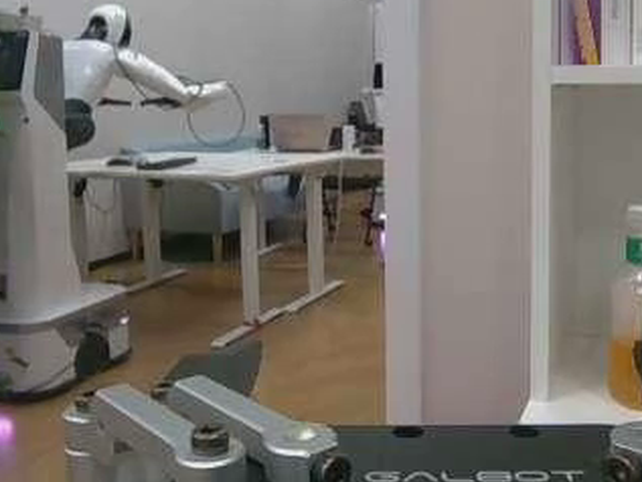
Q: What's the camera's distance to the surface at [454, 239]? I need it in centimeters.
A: The camera is 107.9 centimeters from the surface at [454, 239].
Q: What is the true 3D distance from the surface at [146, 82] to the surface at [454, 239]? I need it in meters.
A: roughly 2.277 meters
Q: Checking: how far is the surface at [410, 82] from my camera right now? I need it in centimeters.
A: Roughly 104.9 centimeters from the viewpoint.
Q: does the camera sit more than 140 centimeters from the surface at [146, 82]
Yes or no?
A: Yes.
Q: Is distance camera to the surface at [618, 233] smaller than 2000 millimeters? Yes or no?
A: Yes.
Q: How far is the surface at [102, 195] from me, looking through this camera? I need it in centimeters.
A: About 459.1 centimeters from the camera.
